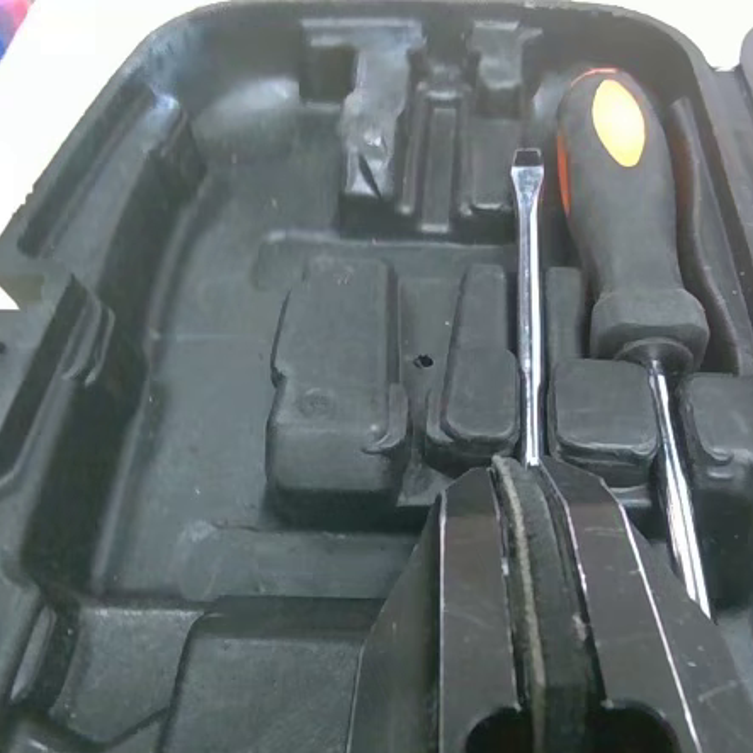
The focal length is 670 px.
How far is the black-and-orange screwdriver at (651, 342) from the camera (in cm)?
12.6
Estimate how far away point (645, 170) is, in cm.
14.8
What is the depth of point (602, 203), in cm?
14.4
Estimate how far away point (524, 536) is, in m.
0.073
